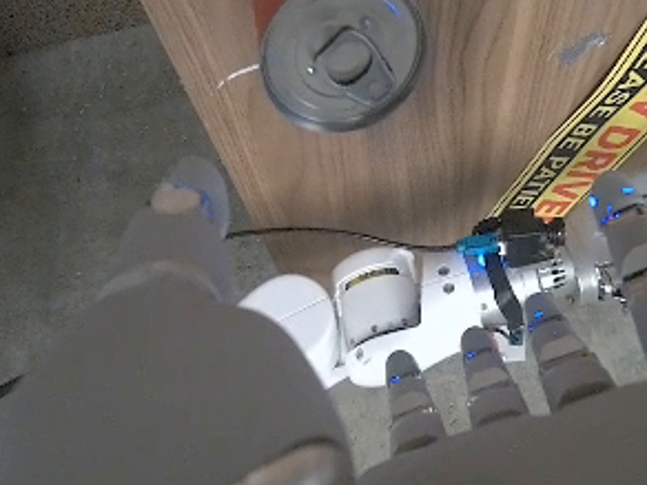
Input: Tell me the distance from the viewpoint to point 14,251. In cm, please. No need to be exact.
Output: roughly 100 cm
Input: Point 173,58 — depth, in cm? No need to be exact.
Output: roughly 31 cm
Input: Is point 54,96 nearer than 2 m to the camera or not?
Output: yep
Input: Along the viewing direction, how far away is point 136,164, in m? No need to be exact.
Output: roughly 1.06 m
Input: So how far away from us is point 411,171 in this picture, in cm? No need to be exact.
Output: roughly 41 cm
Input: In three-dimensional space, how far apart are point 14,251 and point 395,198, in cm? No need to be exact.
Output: roughly 85 cm
